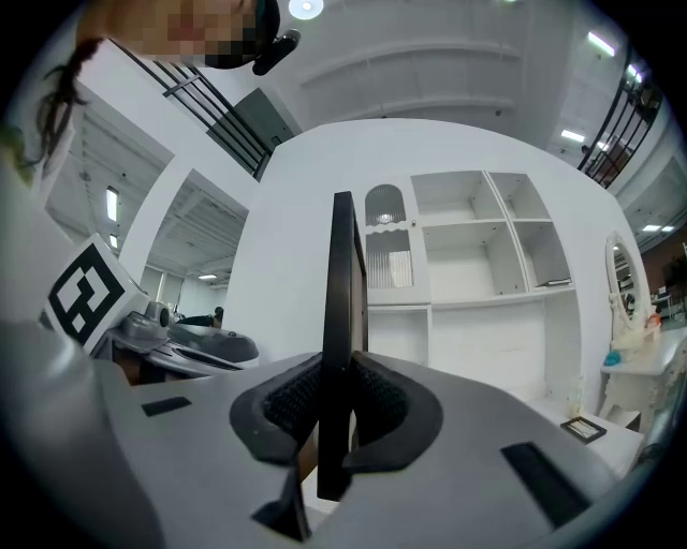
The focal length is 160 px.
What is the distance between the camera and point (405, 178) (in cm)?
73.0

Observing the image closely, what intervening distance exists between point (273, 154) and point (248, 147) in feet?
1.392

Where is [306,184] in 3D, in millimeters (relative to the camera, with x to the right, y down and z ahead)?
(-368, -865, 1474)

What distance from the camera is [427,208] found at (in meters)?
0.892

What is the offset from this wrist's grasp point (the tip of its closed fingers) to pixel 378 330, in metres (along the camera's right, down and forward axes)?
(0.184, 0.247, 0.683)

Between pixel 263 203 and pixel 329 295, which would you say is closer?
pixel 329 295

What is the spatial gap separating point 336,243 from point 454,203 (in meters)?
1.069

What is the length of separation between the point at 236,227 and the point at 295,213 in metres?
1.198

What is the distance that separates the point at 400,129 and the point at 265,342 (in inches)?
90.34

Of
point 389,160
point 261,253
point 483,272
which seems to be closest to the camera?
point 483,272

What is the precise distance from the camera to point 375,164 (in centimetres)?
122.4

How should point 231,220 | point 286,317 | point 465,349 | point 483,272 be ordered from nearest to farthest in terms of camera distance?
point 465,349 < point 483,272 < point 286,317 < point 231,220

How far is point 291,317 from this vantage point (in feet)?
3.396

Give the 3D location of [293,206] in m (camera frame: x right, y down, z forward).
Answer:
(-0.469, -0.618, 1.425)

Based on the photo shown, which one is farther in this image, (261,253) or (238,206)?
(238,206)

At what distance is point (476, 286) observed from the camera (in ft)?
2.265

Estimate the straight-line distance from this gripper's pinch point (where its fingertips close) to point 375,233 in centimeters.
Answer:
65.0

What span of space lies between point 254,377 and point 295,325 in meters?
1.024

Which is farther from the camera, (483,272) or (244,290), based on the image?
(244,290)

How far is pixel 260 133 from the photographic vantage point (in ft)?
6.755

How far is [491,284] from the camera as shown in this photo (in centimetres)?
66.1

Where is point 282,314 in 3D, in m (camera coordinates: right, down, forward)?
(-0.421, 0.296, 1.066)

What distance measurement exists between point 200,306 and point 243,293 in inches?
161.06

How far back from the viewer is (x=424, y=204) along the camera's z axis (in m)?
0.893

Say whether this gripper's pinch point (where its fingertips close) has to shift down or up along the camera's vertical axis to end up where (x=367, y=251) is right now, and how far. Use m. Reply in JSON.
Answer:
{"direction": "up", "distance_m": 0.142}

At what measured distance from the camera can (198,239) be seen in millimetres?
2209

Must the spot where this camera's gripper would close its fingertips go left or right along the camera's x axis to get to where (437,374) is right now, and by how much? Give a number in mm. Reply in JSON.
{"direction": "right", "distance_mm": 50}
